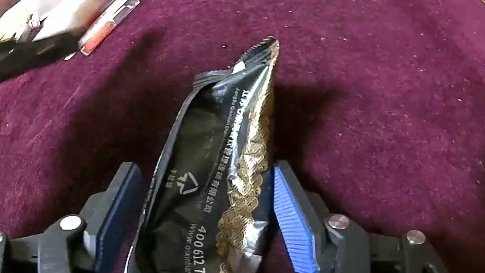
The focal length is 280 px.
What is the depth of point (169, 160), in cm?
11.6
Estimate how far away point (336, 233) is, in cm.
6.9
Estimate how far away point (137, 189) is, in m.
0.11
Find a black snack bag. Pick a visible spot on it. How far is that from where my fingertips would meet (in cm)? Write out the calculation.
Where the fingertips would meet: pixel (205, 176), depth ≈ 12.9 cm
Black snack bag: pixel (195, 253), depth ≈ 9.5 cm
Ahead = object depth − fingertip depth = 9.5 − 12.9 = -3.4 cm
Right of the fingertips ≈ -0.4 cm
Down from the fingertips ≈ 2.2 cm
Straight-line distance = √(ahead² + right² + down²) = √((-3.4)² + (-0.4)² + 2.2²) = 4.1 cm
